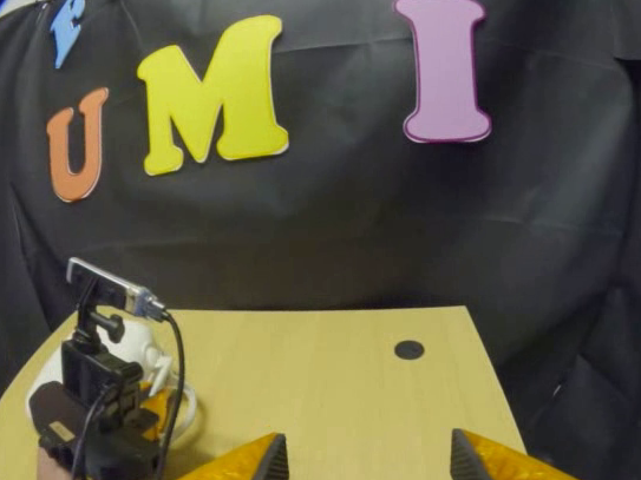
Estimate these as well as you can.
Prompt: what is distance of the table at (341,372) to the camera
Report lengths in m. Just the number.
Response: 0.638

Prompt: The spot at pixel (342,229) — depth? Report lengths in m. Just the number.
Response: 0.783

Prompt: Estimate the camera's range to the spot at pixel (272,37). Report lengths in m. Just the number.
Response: 0.679

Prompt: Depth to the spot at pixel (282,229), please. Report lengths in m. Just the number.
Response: 0.803

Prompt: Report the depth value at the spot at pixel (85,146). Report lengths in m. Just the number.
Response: 0.828

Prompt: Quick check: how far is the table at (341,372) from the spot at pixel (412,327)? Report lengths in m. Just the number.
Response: 0.204

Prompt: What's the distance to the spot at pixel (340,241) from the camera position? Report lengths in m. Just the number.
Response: 0.795

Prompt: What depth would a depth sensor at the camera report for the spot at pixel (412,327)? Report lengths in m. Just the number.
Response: 0.759

